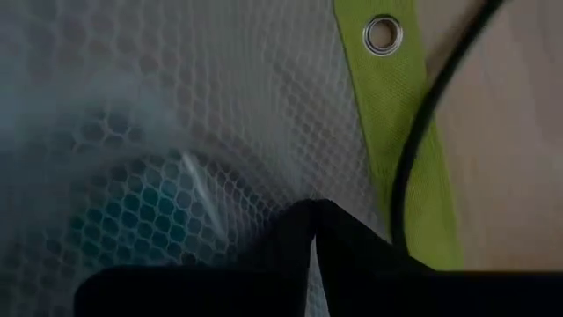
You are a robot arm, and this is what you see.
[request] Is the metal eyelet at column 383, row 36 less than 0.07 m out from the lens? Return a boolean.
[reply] False
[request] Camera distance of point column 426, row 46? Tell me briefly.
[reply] Roughly 0.110 m.
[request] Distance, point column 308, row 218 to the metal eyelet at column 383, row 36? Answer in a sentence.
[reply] I'd say 0.077 m.
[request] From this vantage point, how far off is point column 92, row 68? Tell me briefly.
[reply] Maybe 0.077 m.
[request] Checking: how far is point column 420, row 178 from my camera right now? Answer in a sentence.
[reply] I'd estimate 0.120 m.
